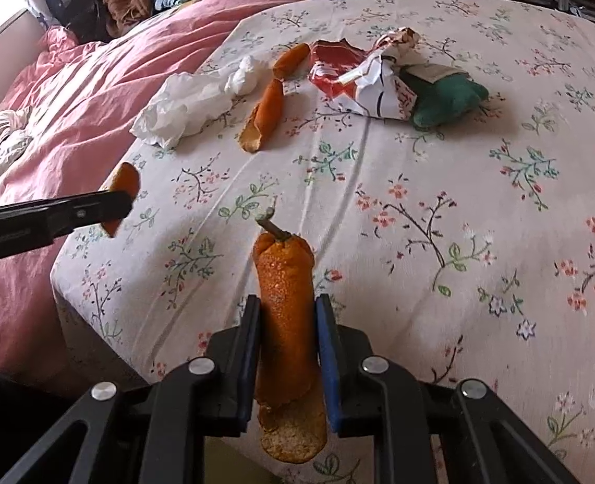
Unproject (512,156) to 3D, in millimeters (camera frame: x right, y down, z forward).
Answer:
(129, -49, 156)

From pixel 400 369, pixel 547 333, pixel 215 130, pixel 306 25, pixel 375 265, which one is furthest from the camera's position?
pixel 306 25

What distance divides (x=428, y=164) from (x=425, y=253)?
0.060 metres

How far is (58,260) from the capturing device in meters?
0.241

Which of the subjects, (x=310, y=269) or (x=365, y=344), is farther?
(x=310, y=269)

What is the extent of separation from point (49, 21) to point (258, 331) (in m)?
1.564

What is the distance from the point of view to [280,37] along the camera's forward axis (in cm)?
33.6

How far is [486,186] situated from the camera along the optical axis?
15.2 cm

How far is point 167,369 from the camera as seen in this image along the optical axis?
15.3cm

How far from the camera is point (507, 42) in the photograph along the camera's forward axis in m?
0.212

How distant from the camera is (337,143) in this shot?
20.7 centimetres

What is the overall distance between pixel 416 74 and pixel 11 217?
247 millimetres

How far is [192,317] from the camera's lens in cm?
16.7

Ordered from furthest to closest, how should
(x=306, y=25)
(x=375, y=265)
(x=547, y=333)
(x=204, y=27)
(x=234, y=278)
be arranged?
(x=204, y=27)
(x=306, y=25)
(x=234, y=278)
(x=375, y=265)
(x=547, y=333)

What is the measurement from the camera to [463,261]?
136 millimetres

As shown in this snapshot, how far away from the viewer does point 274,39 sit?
0.339m

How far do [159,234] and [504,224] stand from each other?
21.5cm

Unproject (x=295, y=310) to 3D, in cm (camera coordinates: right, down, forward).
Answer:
(-0.1, 2.5, 11.3)

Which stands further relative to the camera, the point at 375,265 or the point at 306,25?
the point at 306,25

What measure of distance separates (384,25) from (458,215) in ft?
0.853

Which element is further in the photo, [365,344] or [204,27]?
[204,27]

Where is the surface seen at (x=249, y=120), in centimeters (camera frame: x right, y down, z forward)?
(-3.6, -9.3, 23.1)

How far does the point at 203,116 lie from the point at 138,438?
26.6 centimetres
